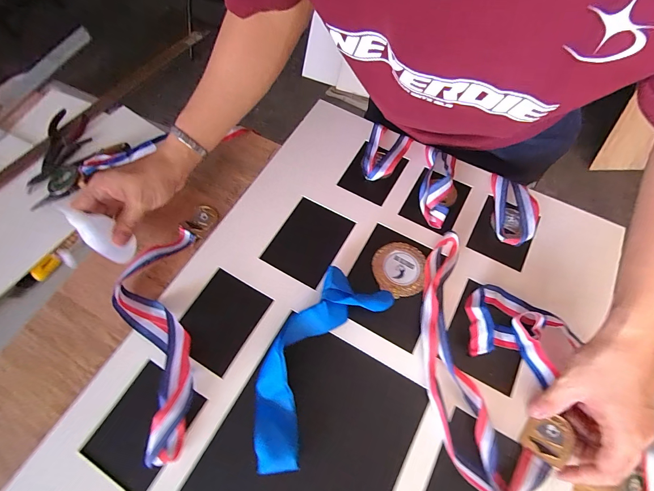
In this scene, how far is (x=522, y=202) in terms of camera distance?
44.5 centimetres

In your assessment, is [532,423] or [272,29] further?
[272,29]

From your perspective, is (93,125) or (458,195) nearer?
(458,195)

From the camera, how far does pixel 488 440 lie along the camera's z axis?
0.33 meters

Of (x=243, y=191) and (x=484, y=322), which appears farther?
(x=243, y=191)

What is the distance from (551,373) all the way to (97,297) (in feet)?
1.80

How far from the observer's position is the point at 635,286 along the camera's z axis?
0.977ft

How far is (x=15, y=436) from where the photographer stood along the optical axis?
345 millimetres

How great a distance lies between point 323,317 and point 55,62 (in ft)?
2.29

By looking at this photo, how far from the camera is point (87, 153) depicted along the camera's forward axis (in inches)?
19.86

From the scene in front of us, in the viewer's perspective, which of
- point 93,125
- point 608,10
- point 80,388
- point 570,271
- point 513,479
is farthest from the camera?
point 93,125

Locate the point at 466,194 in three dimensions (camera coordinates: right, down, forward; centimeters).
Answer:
(20.7, -7.6, 48.2)

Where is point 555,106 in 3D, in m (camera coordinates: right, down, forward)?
(0.192, -0.117, 0.272)

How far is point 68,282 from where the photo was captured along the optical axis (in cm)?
41.9

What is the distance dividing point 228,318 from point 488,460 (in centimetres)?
31.8

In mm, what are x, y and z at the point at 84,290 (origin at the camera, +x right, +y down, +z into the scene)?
(-309, 57, 413)

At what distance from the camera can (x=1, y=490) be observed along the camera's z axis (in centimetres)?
32.7

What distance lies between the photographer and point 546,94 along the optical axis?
0.26 m

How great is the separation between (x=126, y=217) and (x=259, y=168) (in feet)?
0.64

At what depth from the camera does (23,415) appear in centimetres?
35.6

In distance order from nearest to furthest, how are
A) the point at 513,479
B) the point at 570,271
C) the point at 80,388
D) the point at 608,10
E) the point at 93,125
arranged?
the point at 608,10 → the point at 513,479 → the point at 80,388 → the point at 570,271 → the point at 93,125

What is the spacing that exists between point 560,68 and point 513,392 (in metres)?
0.33

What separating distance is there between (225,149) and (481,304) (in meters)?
0.42
